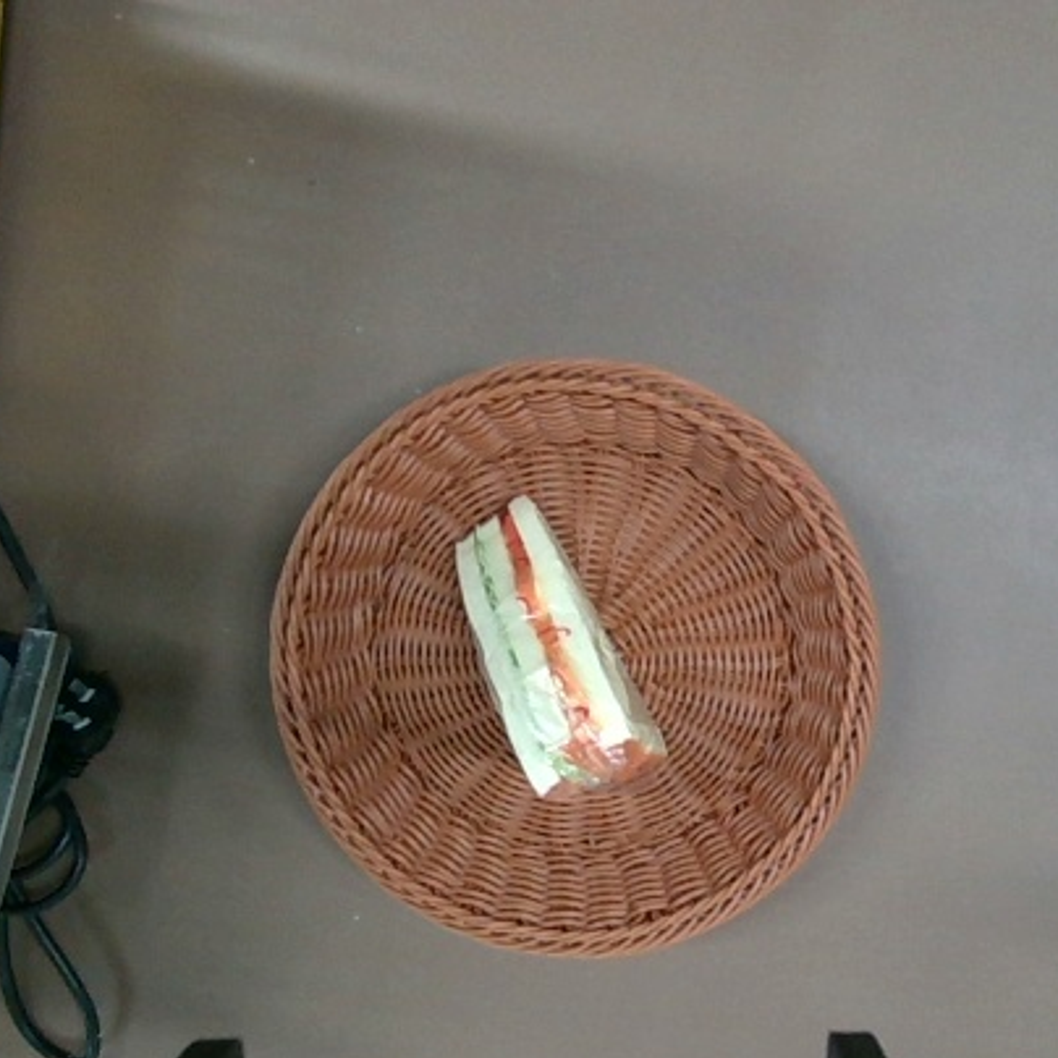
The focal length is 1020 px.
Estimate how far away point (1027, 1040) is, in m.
0.585
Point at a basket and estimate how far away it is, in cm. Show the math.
Location: (763, 813)
Edges: (271, 659), (875, 659)
Size in the image = 875 - 271 = 604 px
Physical size ≈ 29.0 cm
Depth = focal length · physical size / size in the image = 1020 · 29.0 / 604 = 49.0 cm
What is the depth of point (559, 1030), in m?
0.580
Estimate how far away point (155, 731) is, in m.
0.547
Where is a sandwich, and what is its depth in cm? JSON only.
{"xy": [548, 650], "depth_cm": 44.3}
